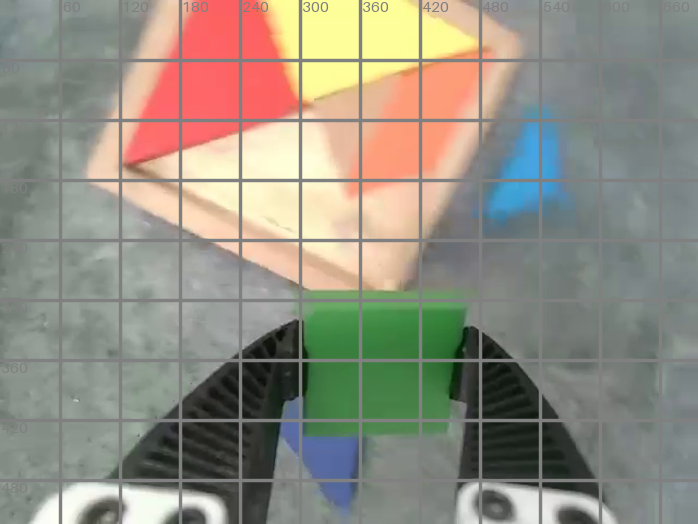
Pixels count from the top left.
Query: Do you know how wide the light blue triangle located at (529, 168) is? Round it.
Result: 1 inch
